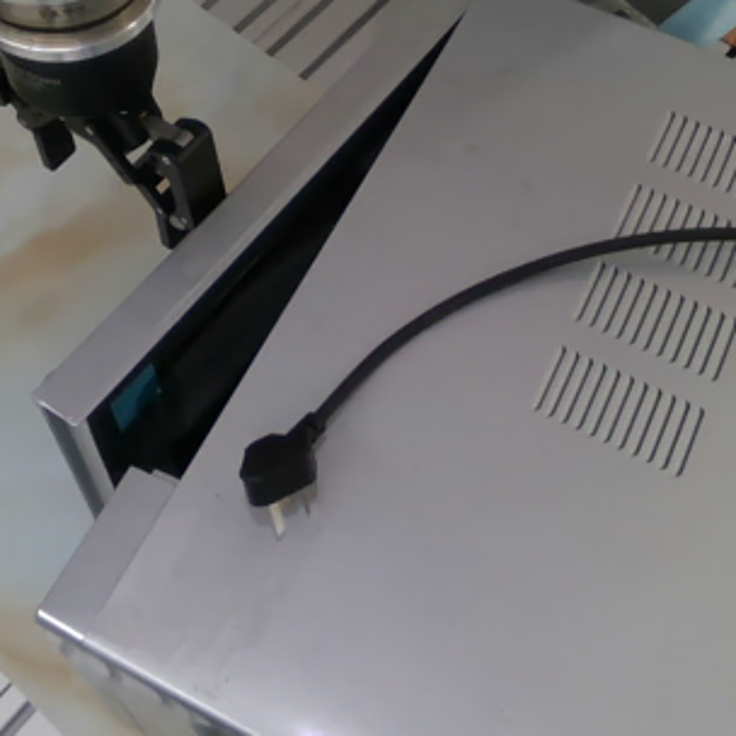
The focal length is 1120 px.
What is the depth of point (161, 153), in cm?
54.1
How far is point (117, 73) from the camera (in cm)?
51.9
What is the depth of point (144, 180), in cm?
57.8
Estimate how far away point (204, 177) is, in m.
0.567
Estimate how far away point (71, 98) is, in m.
0.520
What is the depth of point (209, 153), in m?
0.561
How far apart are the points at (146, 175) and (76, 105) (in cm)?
6.5
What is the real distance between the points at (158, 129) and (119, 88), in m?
0.030
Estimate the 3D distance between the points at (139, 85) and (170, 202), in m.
0.073
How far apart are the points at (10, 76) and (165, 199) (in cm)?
10.3
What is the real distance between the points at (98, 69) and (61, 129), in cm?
14.4
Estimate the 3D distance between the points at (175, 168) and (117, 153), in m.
0.042
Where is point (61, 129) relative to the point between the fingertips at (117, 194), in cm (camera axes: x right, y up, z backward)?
-3.1, 3.7, 0.5
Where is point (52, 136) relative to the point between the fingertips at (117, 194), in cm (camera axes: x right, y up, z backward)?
-3.6, 3.2, 0.9
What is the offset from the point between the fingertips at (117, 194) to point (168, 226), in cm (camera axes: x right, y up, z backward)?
3.5, -2.1, 3.8
